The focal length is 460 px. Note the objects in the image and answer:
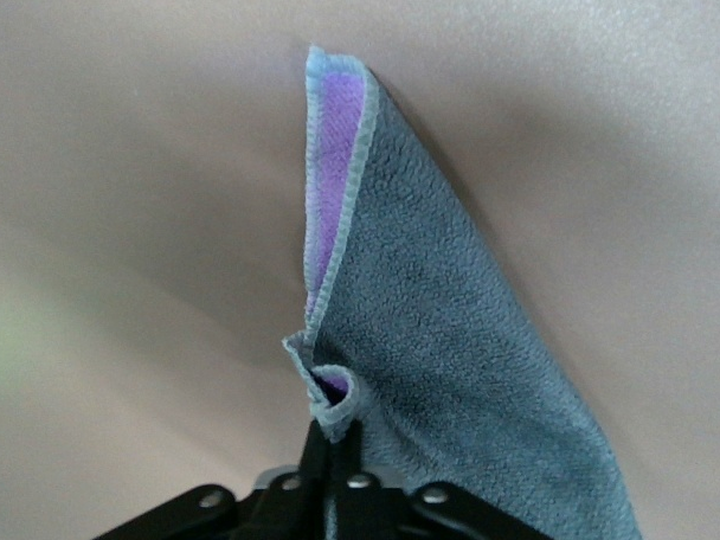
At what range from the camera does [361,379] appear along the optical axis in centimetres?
15.4

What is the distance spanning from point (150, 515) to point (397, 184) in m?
0.112

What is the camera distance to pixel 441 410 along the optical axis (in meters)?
0.170

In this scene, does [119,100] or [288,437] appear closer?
[119,100]

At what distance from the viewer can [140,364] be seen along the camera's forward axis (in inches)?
8.93

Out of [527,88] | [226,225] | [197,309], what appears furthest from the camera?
[197,309]

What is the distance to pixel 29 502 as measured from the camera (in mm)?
318

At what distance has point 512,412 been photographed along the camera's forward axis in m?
0.165

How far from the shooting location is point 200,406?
8.93 inches

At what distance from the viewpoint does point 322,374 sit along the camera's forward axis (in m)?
0.157

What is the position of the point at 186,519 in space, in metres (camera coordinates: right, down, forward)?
(-0.039, 0.056, 0.102)

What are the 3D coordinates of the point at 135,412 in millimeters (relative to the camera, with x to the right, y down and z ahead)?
(-120, 76, 243)

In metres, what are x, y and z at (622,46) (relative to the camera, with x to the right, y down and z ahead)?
(0.070, -0.060, 0.121)

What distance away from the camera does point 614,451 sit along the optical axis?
169mm

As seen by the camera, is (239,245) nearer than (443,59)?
No

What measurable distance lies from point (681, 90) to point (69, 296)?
0.255 metres

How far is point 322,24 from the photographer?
140 millimetres

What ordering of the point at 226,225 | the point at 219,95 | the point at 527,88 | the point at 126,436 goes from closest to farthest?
the point at 527,88 < the point at 219,95 < the point at 226,225 < the point at 126,436

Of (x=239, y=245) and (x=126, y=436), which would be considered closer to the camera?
(x=239, y=245)

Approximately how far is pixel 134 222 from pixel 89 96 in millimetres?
50

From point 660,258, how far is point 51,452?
34.0cm

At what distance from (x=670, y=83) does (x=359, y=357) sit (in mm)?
127

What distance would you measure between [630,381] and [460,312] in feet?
0.213
